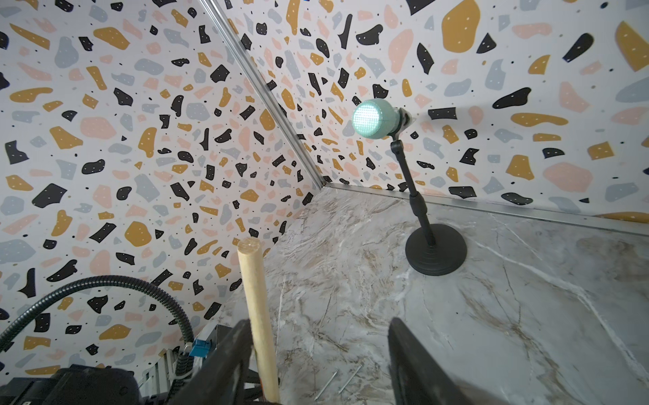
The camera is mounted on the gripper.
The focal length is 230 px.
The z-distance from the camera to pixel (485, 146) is 44 cm.
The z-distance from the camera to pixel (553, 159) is 38 cm.
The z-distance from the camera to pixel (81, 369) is 24 cm.
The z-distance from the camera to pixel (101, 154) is 57 cm.
